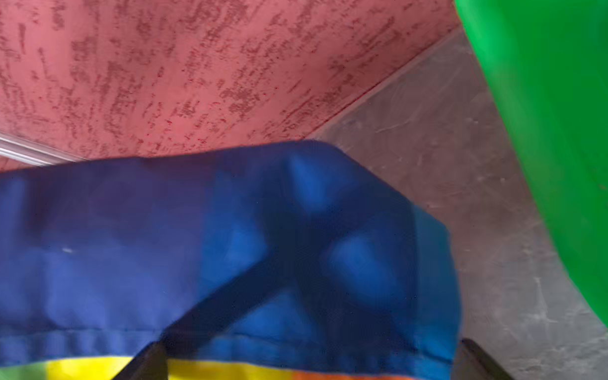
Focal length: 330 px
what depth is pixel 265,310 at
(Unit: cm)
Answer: 10.3 centimetres.
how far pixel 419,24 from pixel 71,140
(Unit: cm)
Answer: 66.6 centimetres
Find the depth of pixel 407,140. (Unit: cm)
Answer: It's roughly 33.6 centimetres from the lens.
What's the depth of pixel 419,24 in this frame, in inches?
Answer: About 13.6 inches.
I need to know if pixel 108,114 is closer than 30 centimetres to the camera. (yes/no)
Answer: No.
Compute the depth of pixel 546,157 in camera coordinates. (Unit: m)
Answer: Roughly 0.131 metres.
